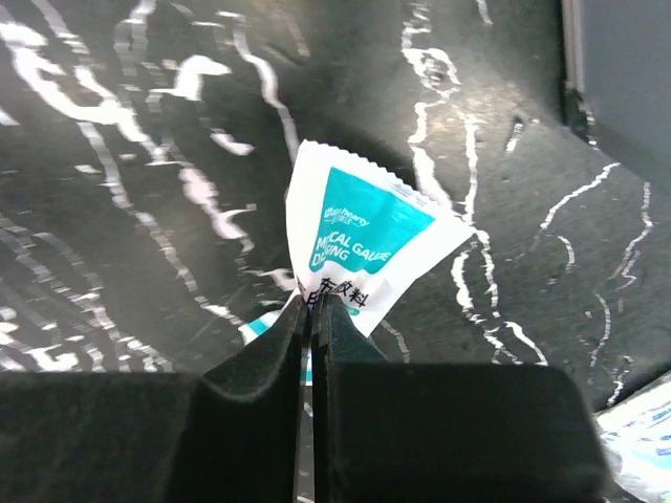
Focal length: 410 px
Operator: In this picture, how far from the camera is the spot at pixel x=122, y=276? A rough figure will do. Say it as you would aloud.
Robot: Fifteen centimetres
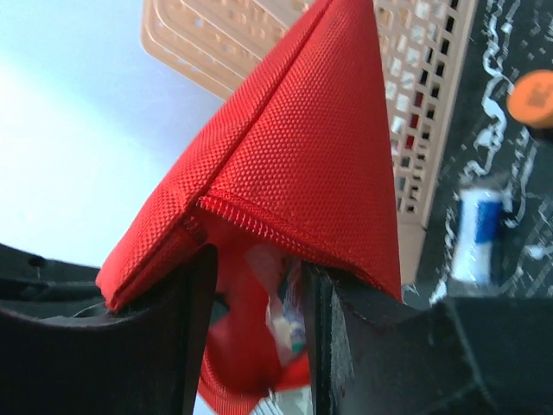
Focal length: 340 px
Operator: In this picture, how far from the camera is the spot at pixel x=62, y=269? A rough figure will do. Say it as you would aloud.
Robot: Fifteen centimetres
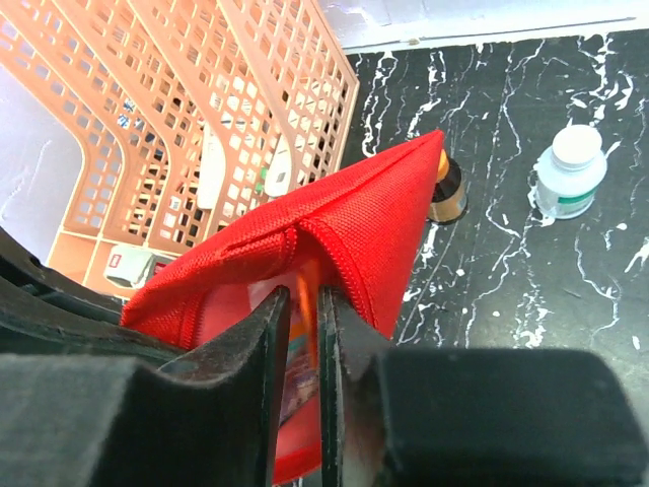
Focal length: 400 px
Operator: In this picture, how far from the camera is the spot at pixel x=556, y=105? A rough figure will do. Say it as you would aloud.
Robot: Thirty-eight centimetres
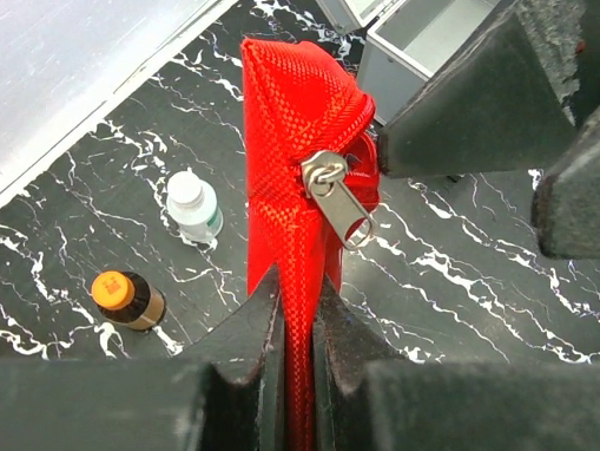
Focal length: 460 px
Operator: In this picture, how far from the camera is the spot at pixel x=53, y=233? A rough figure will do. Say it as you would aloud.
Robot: Forty-eight centimetres
